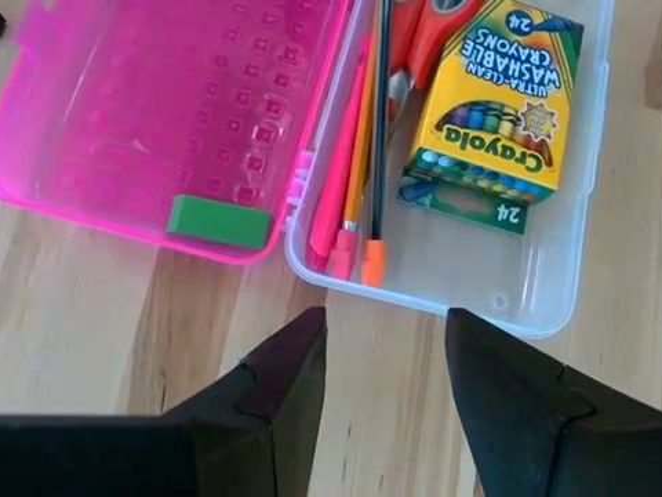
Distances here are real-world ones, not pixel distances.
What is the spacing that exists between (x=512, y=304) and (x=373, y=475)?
109mm

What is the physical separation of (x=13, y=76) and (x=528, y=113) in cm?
26.9

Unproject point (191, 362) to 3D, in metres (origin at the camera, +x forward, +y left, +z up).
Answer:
(0.218, 0.067, -0.055)

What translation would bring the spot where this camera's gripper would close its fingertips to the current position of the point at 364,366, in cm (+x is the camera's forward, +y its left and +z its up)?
(11.1, -0.1, -3.8)

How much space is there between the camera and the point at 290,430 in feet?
0.220

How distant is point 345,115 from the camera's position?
21.8cm

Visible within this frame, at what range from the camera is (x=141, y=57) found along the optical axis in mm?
248

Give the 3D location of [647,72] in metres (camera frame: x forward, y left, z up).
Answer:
(0.258, -0.191, 0.106)

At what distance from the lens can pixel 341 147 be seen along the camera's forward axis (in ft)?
0.707

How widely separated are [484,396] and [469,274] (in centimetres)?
15.5

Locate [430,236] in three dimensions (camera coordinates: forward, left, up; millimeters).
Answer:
(233, -53, 6)

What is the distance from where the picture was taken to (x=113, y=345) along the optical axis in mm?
218

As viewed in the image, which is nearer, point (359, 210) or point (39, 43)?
point (359, 210)

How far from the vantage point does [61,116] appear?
24.1 cm

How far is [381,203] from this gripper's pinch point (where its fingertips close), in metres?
0.114

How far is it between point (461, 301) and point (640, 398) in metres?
0.105

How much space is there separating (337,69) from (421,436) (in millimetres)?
182

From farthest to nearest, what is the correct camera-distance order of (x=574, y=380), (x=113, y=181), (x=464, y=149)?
(x=113, y=181)
(x=464, y=149)
(x=574, y=380)

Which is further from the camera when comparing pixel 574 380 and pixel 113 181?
pixel 113 181

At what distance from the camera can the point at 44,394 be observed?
8.37 inches

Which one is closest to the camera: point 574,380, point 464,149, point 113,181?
point 574,380

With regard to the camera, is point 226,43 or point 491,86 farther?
point 226,43

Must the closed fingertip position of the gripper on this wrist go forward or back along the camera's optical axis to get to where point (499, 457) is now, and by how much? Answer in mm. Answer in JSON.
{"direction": "back", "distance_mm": 33}

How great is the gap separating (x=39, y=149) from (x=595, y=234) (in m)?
0.298

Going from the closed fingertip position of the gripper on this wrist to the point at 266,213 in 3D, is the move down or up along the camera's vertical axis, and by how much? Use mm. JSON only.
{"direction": "up", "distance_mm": 38}

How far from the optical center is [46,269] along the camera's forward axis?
225 mm

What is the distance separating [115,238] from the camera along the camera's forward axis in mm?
229
